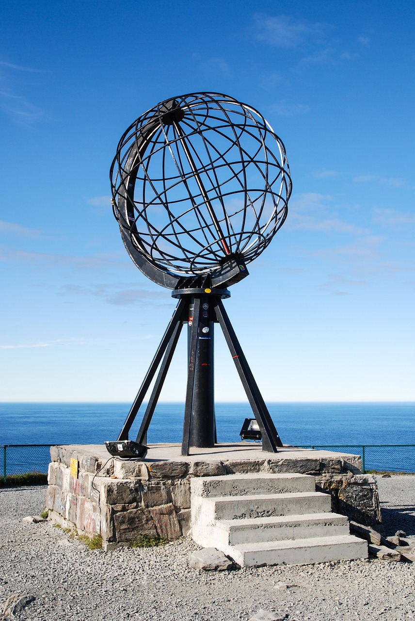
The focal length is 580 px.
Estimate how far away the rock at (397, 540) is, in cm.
735.9
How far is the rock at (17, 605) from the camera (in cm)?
509.8
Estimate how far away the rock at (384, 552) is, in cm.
650.4
